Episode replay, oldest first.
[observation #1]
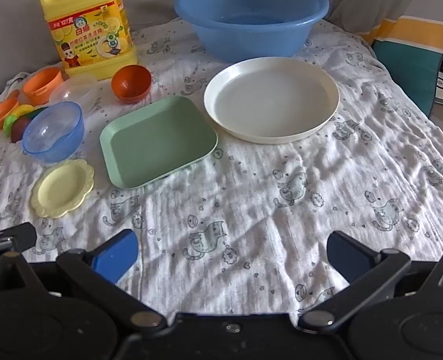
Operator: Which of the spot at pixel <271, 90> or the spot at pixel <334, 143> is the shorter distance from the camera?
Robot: The spot at pixel <334, 143>
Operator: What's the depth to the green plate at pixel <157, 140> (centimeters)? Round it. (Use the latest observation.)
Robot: Roughly 38 centimetres
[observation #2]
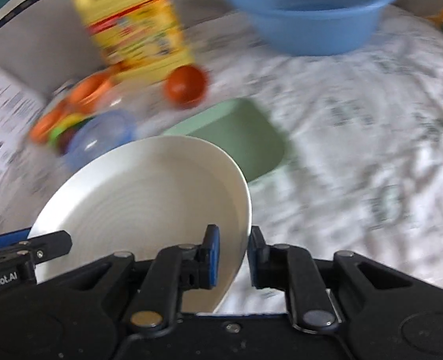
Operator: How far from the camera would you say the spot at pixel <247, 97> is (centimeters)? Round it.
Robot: Roughly 39 centimetres
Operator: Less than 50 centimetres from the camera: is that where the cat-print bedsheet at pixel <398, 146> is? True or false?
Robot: True
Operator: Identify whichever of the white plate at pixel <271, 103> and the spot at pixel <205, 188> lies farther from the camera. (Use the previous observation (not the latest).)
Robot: The white plate at pixel <271, 103>
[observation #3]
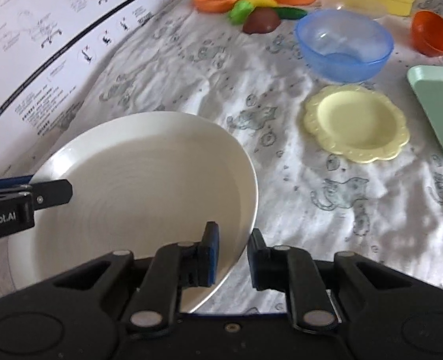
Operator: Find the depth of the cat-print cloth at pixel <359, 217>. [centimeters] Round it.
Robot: Roughly 20 centimetres
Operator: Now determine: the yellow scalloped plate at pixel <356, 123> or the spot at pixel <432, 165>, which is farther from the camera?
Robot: The yellow scalloped plate at pixel <356, 123>
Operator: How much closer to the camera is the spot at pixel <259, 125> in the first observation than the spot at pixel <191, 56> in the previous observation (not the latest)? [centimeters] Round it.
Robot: 13 centimetres
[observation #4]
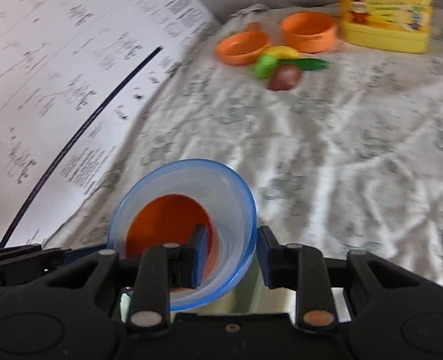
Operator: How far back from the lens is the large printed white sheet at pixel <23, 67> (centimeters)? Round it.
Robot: Roughly 39 centimetres
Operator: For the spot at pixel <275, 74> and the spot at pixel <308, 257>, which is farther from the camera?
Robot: The spot at pixel <275, 74>
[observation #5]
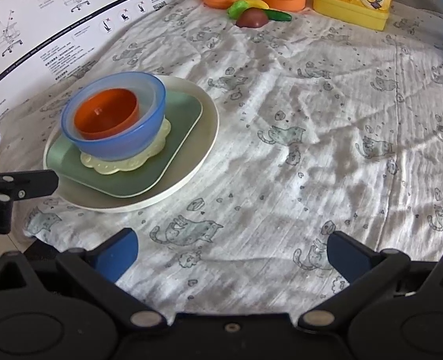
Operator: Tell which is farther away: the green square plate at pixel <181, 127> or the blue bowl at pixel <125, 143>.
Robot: The green square plate
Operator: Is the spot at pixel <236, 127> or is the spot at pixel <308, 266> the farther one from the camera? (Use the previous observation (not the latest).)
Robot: The spot at pixel <236, 127>
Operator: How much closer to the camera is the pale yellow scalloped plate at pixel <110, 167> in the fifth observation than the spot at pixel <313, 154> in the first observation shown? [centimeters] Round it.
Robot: 8 centimetres
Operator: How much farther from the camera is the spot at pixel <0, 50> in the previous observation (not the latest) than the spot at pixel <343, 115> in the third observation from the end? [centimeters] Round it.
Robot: 11 centimetres
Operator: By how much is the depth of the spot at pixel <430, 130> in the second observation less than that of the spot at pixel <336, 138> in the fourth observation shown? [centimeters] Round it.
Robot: 6 centimetres
